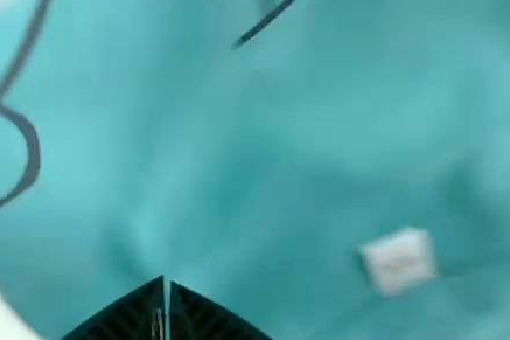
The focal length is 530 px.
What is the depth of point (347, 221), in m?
0.174
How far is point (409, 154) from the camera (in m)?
0.173
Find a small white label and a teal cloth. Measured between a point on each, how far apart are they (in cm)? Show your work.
Small white label: at (398, 259), depth: about 17.9 cm
Teal cloth: at (222, 165), depth: about 17.1 cm
Gap across the image: about 6.8 cm
Depth gap = 17.9 - 17.1 = 0.8 cm
Straight-line distance = sqrt(gap across the image^2 + depth gap^2) = sqrt(6.8^2 + 0.8^2) = 6.8 cm
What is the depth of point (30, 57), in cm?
15.9
